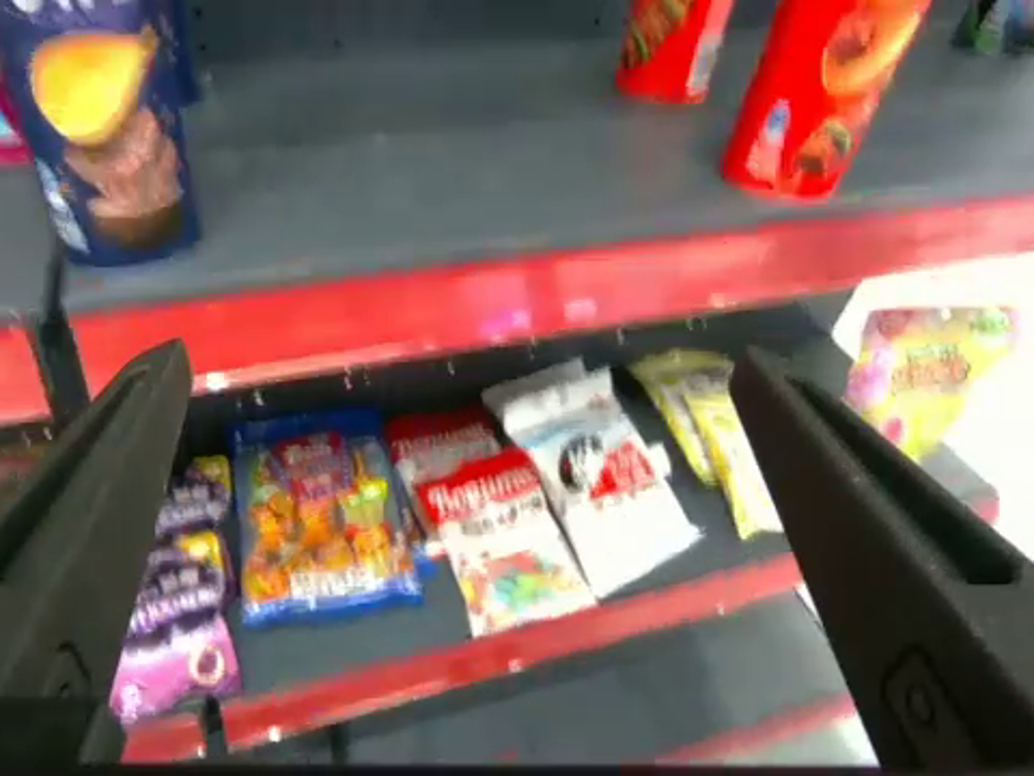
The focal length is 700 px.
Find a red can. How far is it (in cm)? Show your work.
Location: (836, 39)
Edge pixels: (761, 58), (873, 114)
Size in pixels = sqrt((873 - 761)**2 + (114 - 58)**2) = 125 px
True size ~ 6.5 cm
Distance = focal length * true size / size in pixels = 700 * 6.5 / 125 = 36.4 cm
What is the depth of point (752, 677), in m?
1.053
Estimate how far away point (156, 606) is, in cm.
62.7
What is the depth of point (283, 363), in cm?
32.6
